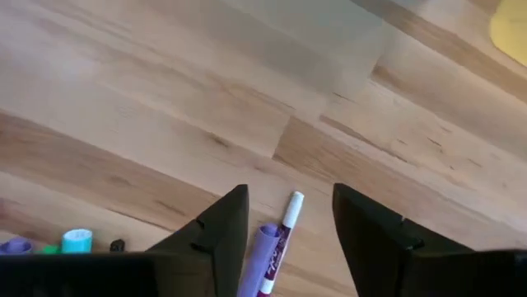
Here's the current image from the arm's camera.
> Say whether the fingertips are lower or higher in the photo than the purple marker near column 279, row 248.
higher
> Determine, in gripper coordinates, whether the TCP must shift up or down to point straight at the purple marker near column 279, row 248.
down
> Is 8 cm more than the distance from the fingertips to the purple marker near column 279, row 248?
nope
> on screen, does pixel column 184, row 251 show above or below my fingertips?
below
